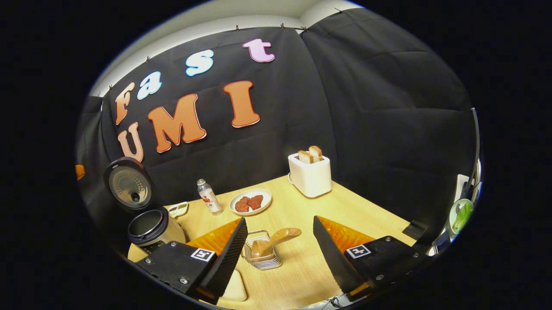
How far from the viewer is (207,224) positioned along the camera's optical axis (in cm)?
46.6

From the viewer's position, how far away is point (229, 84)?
655mm

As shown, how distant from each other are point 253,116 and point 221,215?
608mm

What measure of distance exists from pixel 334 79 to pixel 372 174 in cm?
71.2

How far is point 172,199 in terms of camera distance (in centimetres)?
72.5

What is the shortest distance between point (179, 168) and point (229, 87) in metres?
0.627

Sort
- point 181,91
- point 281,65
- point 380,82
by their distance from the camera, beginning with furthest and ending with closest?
point 281,65
point 181,91
point 380,82

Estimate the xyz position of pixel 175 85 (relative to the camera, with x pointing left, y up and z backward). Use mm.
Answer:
(623, 506, -548)

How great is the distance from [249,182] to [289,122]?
1.593 ft

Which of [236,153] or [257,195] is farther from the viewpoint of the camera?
[236,153]

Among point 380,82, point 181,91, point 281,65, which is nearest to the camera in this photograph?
point 380,82

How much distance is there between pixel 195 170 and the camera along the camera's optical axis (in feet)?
2.389

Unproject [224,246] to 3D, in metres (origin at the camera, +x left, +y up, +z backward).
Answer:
(0.040, -0.075, -0.077)

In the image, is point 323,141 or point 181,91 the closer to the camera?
point 181,91

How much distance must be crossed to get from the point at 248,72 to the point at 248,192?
0.775 meters

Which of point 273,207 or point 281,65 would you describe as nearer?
point 273,207

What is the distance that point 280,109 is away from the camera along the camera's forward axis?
2.544 feet

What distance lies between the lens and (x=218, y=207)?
54.6 cm

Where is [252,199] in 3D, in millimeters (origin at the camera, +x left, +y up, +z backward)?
(114, -215, -599)

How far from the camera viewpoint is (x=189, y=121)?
644 mm

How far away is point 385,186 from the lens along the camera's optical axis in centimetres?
60.0

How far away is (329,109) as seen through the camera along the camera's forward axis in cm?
84.7

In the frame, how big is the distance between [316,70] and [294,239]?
3.520 feet
